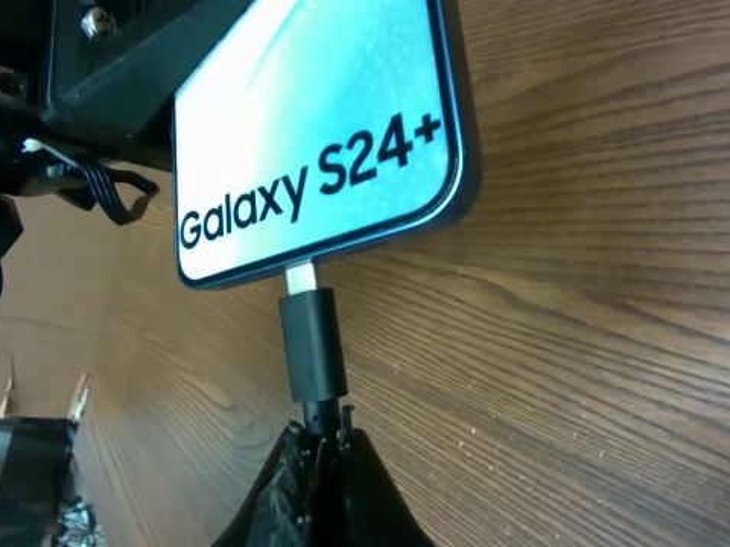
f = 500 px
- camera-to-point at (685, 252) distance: 21.2cm
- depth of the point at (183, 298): 57.9cm
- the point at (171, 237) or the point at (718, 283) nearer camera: the point at (718, 283)
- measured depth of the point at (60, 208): 73.8cm
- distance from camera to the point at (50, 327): 75.3cm
